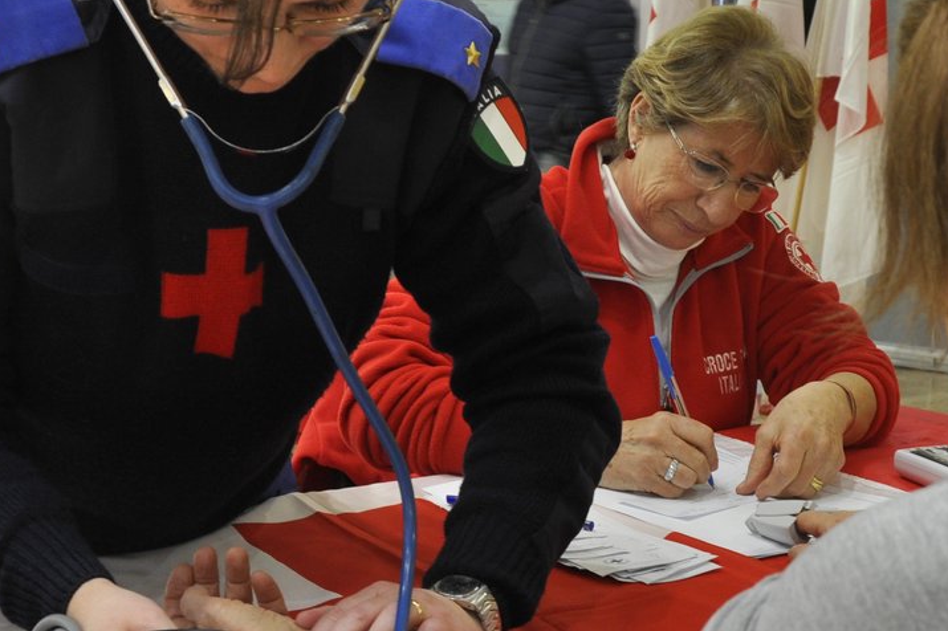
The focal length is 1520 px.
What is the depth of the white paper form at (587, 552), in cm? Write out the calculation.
Endpoints: (414, 486), (716, 569)
True size: about 31.2 cm
Size in the image = sqrt((716 - 414)^2 + (569 - 486)^2) = 313 px
Distance = focal length * true size / size in the image = 1520 * 31.2 / 313 = 151.5 cm
